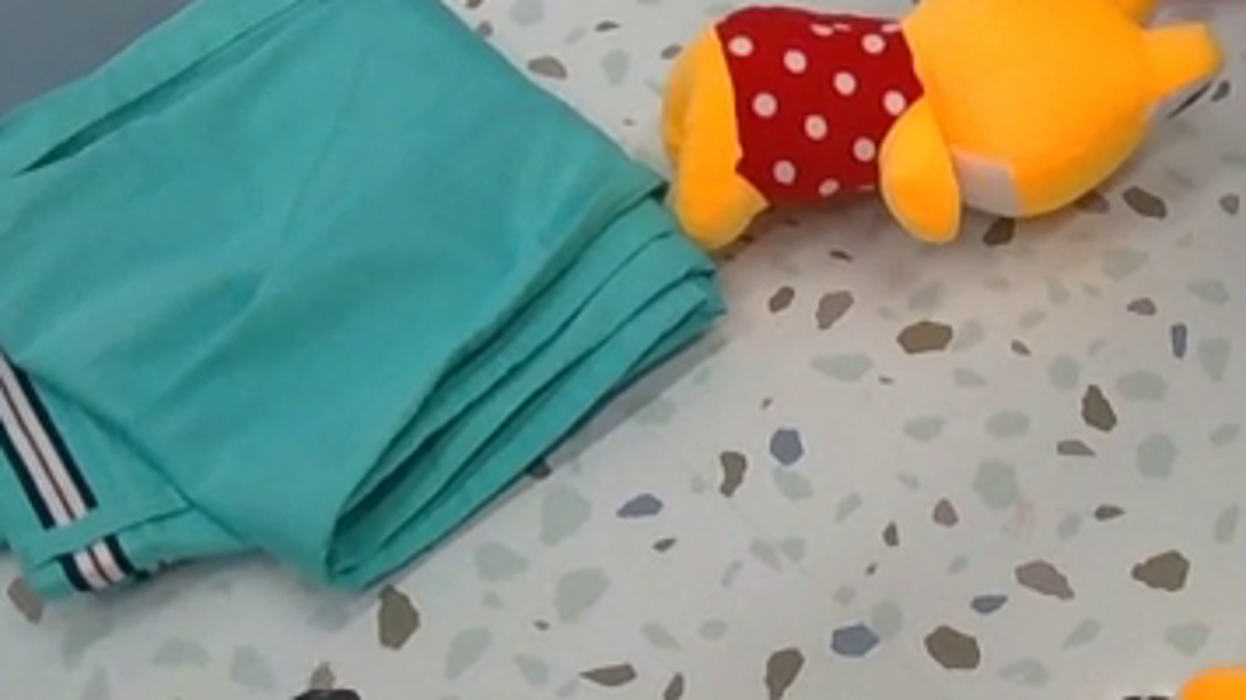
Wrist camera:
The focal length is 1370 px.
The estimated width of the red dotted dress is 7cm.
